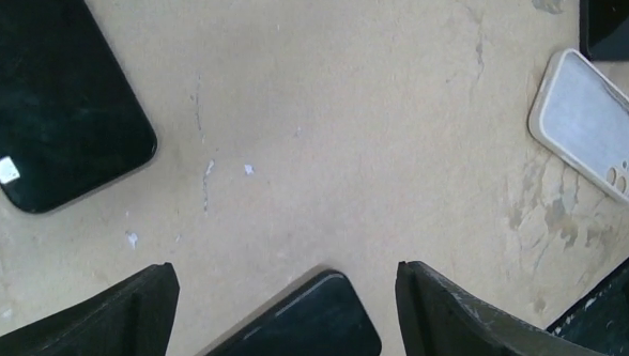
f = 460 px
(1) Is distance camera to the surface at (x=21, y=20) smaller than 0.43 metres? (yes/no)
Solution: Yes
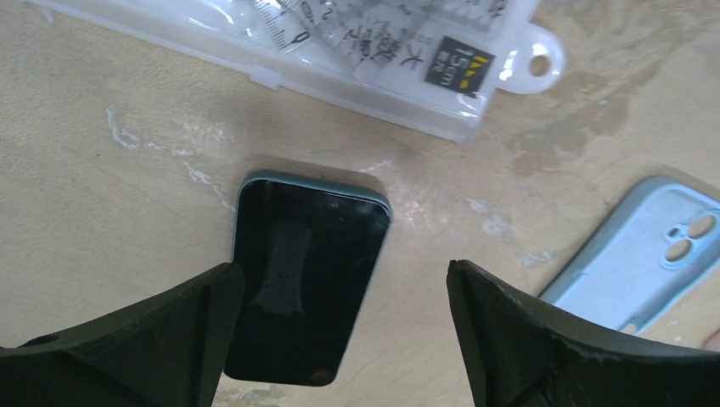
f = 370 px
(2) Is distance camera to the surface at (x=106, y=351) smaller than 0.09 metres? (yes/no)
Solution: Yes
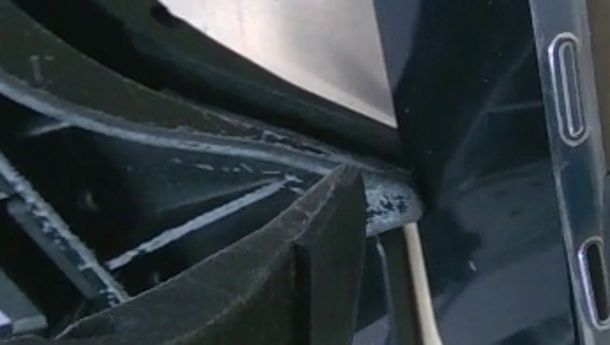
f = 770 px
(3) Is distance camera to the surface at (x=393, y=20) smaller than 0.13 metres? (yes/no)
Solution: No
